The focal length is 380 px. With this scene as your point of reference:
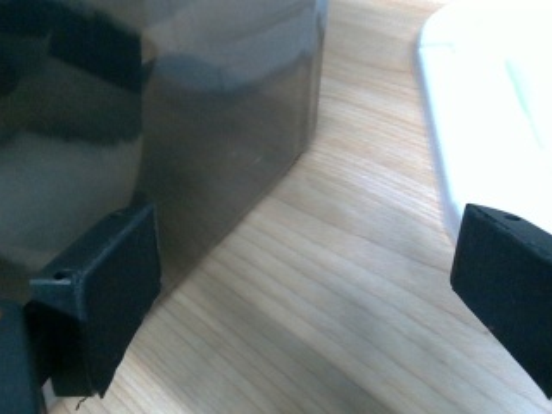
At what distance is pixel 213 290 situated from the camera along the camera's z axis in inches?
5.61

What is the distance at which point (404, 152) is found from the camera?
0.166m

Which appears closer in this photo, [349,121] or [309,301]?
[309,301]

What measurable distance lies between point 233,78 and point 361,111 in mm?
101

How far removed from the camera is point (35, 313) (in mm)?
61

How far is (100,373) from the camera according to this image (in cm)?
6.7

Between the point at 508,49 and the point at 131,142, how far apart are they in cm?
19.5

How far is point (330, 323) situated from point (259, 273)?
3.2 cm

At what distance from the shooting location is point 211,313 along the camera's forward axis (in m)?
0.138

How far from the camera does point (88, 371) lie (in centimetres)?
6.4

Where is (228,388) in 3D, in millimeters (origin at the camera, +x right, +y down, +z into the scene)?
(-16, 60, 123)

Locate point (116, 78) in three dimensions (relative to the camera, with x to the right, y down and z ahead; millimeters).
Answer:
(-36, -29, 83)

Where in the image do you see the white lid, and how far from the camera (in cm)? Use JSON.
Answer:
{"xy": [525, 104], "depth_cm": 17.2}

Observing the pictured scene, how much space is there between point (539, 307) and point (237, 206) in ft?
0.341

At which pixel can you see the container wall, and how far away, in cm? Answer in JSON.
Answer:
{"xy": [232, 130], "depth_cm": 10.9}

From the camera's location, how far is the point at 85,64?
3.07 inches

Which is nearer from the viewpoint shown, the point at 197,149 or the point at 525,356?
the point at 525,356

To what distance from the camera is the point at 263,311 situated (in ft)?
0.446

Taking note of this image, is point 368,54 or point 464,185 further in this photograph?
point 368,54
